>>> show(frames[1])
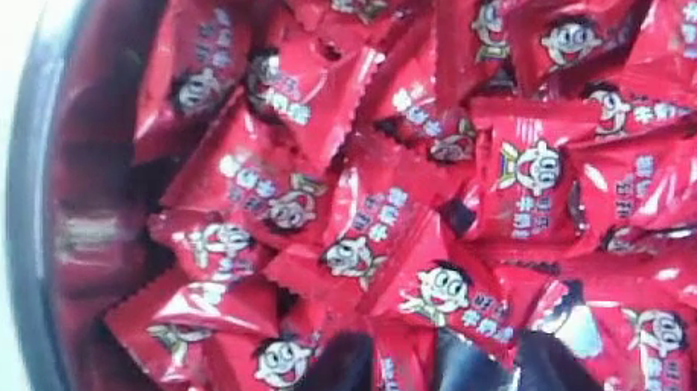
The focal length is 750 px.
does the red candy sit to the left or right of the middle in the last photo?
left
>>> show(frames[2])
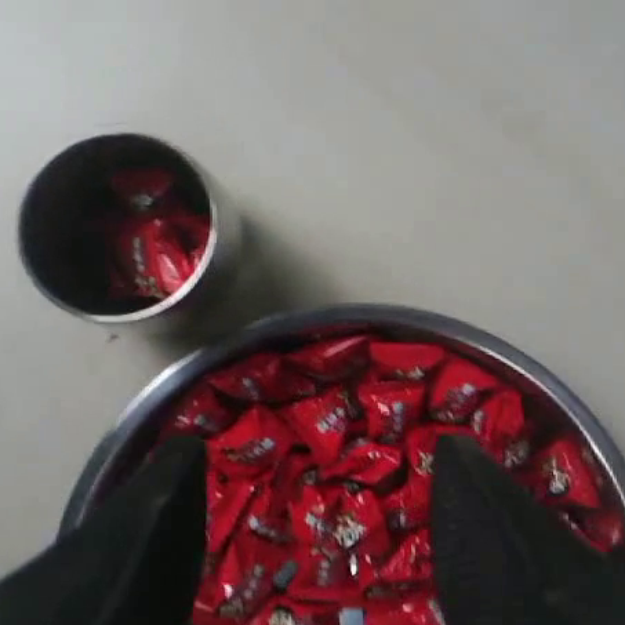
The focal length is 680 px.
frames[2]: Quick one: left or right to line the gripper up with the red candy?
right
